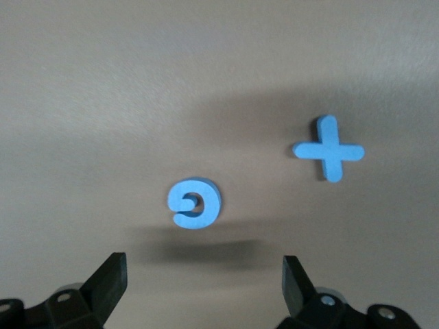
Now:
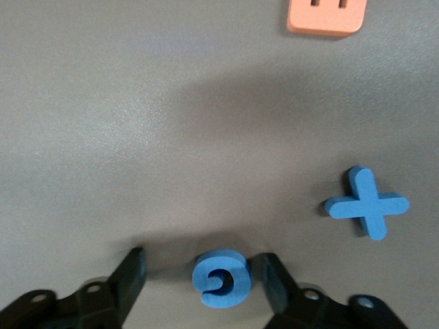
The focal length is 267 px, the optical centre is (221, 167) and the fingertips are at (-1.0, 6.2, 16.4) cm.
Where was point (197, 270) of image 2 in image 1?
[173, 191]
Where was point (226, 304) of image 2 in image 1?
[195, 225]
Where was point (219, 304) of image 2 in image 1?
[189, 225]
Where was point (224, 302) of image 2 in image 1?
[194, 223]
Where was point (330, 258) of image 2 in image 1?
[292, 197]
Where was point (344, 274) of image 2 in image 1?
[302, 212]
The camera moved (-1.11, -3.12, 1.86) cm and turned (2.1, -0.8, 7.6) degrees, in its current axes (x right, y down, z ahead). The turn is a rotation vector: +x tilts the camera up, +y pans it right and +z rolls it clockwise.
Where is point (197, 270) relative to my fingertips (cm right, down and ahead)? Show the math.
Match in image 1: (173, 191)
Lens distortion: small
With the camera's turn undone = (173, 191) rotated by (-2.1, 0.8, -7.6) degrees = (181, 207)
Disparity in y = 207 - 270 = -63 px
Pixels from centre = 207 - 167 = 40 px
Depth = (focal length · move down - pixels from centre · move ahead) / disparity = (267 · (-3.12) - 40 · 1.86) / (-63) = (-833.04 - 74.4) / (-63) = -907.44 / (-63) = 14.4 cm
Right of the camera = (x - centre x) · depth / focal length = (197 - 221) · 14.4 / 267 = -1.3 cm
Down from the camera = (y - centre y) · depth / focal length = (270 - 167) · 14.4 / 267 = 5.6 cm
Offset = (right, down, depth) - fingertips = (-1.3, 5.6, 14.4) - (-1.0, 6.2, 16.4) = (-0.3, -0.6, -2.0) cm
If I closed now, would that point be between the fingertips? yes
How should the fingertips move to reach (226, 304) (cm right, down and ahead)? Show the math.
Match in image 1: (195, 225)
Lens distortion: small
With the camera's turn undone = (195, 225) rotated by (-2.1, 0.8, -7.6) degrees = (207, 238)
Disparity in y = 238 - 304 = -66 px
Pixels from centre = 238 - 167 = 71 px
Depth = (focal length · move down - pixels from centre · move ahead) / disparity = (267 · (-3.12) - 71 · 1.86) / (-66) = (-833.04 - 132.06) / (-66) = -965.1 / (-66) = 14.6 cm
Right of the camera = (x - centre x) · depth / focal length = (226 - 221) · 14.6 / 267 = 0.3 cm
Down from the camera = (y - centre y) · depth / focal length = (304 - 167) · 14.6 / 267 = 7.5 cm
Offset = (right, down, depth) - fingertips = (0.3, 7.5, 14.6) - (-1.0, 6.2, 16.4) = (1.3, 1.3, -1.8) cm
If I closed now, would that point be between the fingertips? maybe
